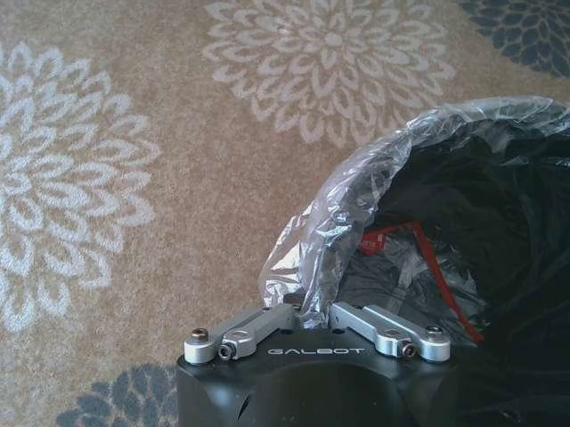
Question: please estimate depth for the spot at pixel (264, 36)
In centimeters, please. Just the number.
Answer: 60.8

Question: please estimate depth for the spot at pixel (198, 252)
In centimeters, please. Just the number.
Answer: 47.3

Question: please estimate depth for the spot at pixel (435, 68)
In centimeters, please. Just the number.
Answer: 63.3

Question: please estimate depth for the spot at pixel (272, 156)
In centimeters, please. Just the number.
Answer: 53.4

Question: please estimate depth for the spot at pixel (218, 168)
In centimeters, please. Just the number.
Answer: 51.6

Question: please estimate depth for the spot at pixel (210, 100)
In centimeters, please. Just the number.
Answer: 55.3

